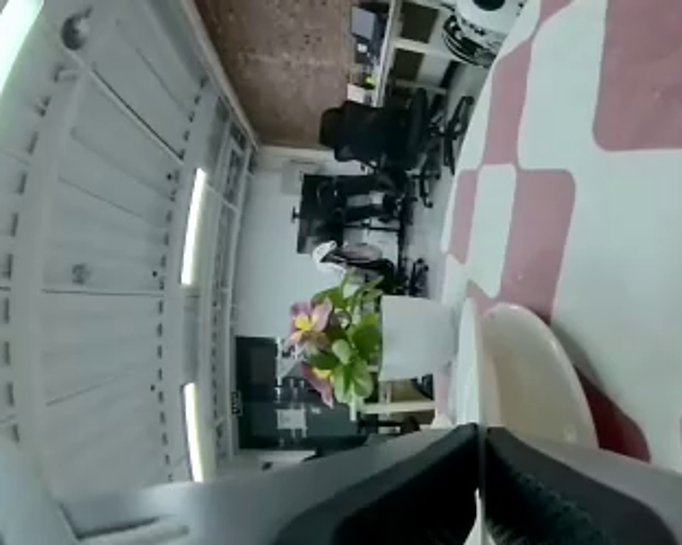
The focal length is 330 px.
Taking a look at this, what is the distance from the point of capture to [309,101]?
13.322ft

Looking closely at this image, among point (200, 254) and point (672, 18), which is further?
point (200, 254)

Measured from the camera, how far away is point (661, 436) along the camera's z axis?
2.39 inches

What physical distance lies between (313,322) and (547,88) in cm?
24.6

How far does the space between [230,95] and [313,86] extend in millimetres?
1060

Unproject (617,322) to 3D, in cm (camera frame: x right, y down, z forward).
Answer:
(9.2, 1.9, 8.5)

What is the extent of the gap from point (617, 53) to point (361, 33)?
9.793ft

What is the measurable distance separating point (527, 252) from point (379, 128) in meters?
2.579

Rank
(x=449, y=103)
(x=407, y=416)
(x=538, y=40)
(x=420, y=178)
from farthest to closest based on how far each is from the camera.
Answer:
1. (x=420, y=178)
2. (x=449, y=103)
3. (x=407, y=416)
4. (x=538, y=40)

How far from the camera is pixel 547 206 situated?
0.137 meters

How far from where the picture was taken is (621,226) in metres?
0.085

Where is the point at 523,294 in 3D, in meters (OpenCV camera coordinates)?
(0.096, 0.012, 0.159)

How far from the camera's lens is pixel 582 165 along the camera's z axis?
10.8 centimetres

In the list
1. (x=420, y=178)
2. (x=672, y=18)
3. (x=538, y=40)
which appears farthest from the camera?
(x=420, y=178)

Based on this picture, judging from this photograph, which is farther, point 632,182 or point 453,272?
point 453,272

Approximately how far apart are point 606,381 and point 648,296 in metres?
0.038

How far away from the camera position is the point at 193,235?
3622 millimetres

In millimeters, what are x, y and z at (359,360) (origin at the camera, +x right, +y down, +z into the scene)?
(13, 69, 267)

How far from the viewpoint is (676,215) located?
6.1 cm

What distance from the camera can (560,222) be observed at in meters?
0.125

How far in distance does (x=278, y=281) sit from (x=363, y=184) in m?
2.274

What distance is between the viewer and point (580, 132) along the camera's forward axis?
4.31 inches

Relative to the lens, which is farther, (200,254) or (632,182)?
(200,254)
